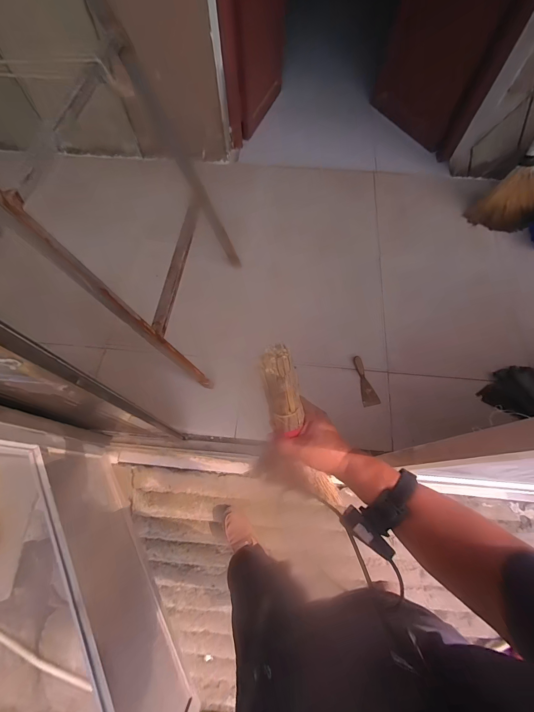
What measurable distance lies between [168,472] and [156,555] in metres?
0.294

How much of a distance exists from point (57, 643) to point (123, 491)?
0.636m

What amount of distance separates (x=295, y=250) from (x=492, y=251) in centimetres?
105.2

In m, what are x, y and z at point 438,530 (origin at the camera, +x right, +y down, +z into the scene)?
(0.204, 0.206, 0.345)

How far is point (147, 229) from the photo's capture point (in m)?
1.868

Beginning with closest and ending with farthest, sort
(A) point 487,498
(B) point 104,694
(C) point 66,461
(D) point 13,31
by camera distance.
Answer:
(B) point 104,694
(C) point 66,461
(A) point 487,498
(D) point 13,31

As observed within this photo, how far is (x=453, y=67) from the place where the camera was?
1.421 meters

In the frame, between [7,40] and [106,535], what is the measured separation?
1969 mm

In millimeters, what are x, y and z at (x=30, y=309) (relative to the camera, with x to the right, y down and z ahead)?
(-1181, -230, 1452)

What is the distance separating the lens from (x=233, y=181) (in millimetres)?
1834

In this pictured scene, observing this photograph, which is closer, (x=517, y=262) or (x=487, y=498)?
(x=487, y=498)

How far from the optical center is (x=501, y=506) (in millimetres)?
1025

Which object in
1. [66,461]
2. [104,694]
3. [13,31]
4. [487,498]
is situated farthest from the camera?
[13,31]

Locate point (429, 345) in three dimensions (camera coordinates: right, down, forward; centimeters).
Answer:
(81.0, -5.1, 145.3)

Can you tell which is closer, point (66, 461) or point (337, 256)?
point (66, 461)

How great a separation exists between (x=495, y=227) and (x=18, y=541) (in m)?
2.574

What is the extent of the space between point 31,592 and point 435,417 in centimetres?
167.2

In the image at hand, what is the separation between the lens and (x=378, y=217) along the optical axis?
1.532 meters

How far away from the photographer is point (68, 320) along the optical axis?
1.638 meters

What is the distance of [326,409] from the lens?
1.136 meters

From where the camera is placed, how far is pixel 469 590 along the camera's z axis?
32.1 centimetres

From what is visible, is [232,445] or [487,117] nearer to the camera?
[232,445]

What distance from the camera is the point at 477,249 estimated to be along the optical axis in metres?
1.389
